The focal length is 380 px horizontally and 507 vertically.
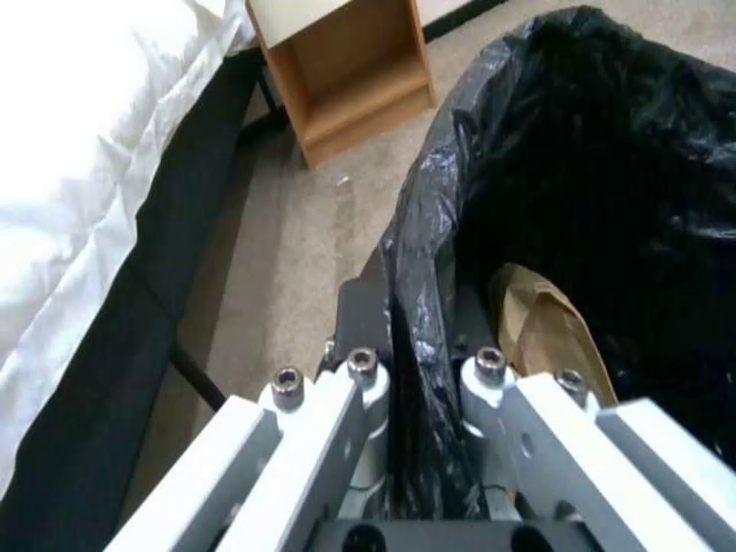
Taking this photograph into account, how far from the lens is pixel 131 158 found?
1.498 feet

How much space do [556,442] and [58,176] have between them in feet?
1.412

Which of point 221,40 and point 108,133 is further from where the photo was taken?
point 221,40

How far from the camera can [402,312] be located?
0.102 meters

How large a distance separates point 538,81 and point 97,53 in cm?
50.6

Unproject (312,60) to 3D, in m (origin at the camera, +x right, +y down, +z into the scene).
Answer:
(-0.185, -0.549, 1.280)

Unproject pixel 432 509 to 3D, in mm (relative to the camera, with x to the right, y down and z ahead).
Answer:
(16, 43, 91)

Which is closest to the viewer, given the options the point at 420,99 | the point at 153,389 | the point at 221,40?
the point at 153,389

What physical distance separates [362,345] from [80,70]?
0.472m

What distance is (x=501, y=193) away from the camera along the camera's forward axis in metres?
0.177

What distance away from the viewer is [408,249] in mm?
108

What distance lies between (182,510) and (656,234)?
223 millimetres

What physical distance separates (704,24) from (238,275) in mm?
1160

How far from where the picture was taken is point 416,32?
97.6cm

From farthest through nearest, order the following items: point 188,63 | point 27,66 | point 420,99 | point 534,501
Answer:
point 420,99
point 188,63
point 27,66
point 534,501

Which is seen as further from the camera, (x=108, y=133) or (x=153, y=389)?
(x=153, y=389)

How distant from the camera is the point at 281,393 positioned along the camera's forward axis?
0.290 feet

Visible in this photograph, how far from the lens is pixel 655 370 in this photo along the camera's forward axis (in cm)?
21.1

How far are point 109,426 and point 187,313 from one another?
58.0 cm

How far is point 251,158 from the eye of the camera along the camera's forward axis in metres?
1.353

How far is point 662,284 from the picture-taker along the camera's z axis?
197 millimetres

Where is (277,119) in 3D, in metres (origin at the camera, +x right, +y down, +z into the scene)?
(-0.336, -0.439, 1.422)

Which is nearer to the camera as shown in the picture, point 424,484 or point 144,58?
point 424,484
